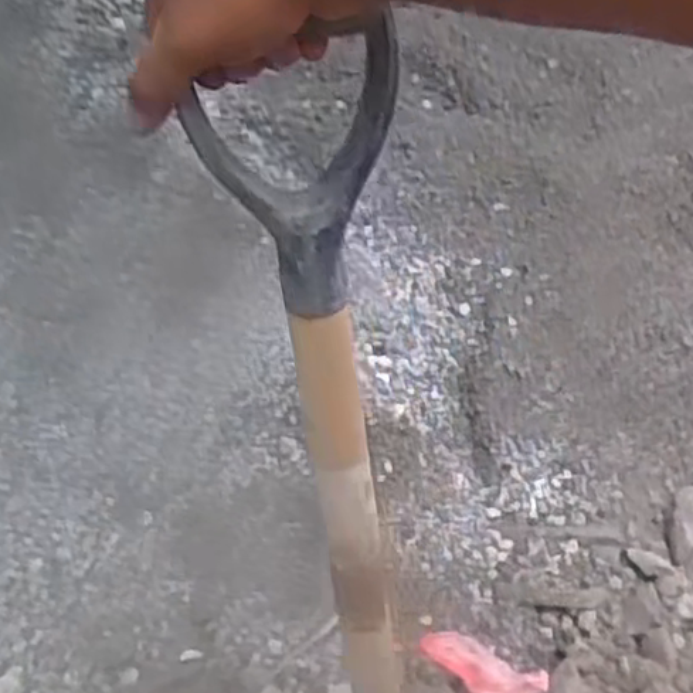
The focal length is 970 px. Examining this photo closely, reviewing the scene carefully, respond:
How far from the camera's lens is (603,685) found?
123.5 centimetres

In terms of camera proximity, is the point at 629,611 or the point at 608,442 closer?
the point at 629,611

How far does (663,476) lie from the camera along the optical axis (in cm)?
145.0

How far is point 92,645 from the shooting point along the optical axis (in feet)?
3.369

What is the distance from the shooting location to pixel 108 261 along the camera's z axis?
1334 millimetres

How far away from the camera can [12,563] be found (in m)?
1.085

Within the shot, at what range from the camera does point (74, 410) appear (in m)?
1.220

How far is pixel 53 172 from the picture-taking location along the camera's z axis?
1408 millimetres

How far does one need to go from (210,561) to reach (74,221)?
526 millimetres

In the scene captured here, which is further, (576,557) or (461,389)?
(461,389)

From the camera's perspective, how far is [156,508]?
3.895 feet

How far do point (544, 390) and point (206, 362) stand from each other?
1.757 ft

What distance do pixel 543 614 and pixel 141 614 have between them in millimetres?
545

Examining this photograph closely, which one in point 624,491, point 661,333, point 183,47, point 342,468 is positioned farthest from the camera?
point 661,333

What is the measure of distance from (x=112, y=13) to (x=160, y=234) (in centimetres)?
51.1

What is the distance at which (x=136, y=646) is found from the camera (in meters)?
1.039

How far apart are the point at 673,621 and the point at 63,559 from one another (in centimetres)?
81.5

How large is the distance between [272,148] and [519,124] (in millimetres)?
482

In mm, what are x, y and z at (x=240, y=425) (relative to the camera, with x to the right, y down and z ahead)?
(-144, 108, 1316)

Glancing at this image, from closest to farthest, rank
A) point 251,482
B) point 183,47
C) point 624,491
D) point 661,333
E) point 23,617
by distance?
1. point 183,47
2. point 23,617
3. point 251,482
4. point 624,491
5. point 661,333

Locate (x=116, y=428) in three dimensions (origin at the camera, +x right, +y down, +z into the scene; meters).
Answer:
(-0.293, 0.105, 1.234)

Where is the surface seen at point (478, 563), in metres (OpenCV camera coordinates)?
(0.176, 0.289, 1.298)

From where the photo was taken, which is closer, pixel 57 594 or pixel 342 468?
pixel 342 468
